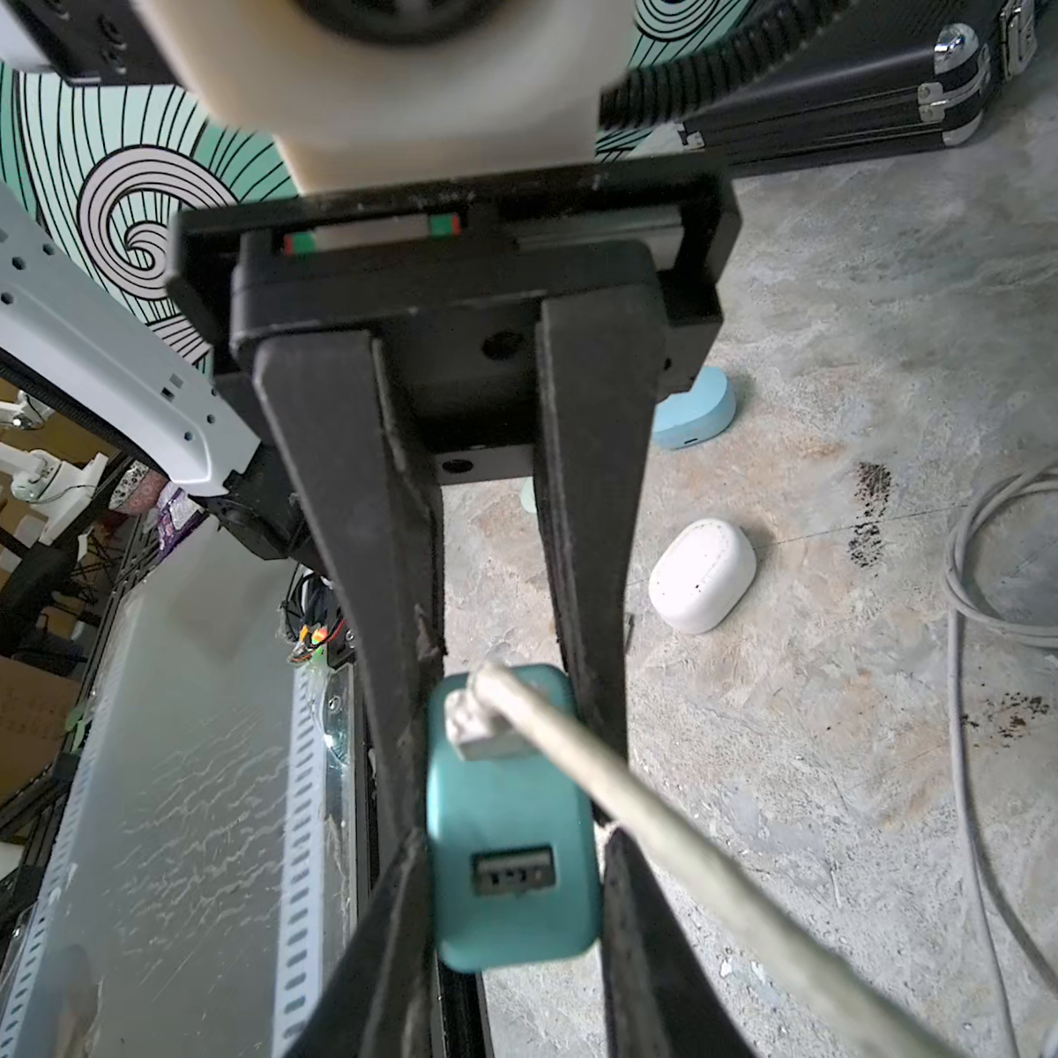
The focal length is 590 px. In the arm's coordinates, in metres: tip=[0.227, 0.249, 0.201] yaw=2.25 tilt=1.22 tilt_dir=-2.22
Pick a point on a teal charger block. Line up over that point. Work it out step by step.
Teal charger block: at (517, 887)
Spot straight below the gripper: (510, 862)
Offset right in the image ≈ 0.007 m
Offset up in the image ≈ -0.006 m
Image right, in the arm's axes = (cos(yaw), sin(yaw)) = (cos(2.25), sin(2.25)) = (-0.628, 0.778)
Image up, in the arm's axes = (-sin(yaw), cos(yaw)) = (-0.778, -0.628)
Move = offset right × image right + offset up × image up = 0.007 × (-0.628, 0.778) + (-0.006) × (-0.778, -0.628) = (0.000, 0.009) m
Goal = tip + move = (0.227, 0.249) + (0.000, 0.009) = (0.227, 0.258) m
Distance to move = √(0.000² + 0.009²) = 0.009 m
Already lined up (within 0.02 m)? 0.009 < 0.02, so yes
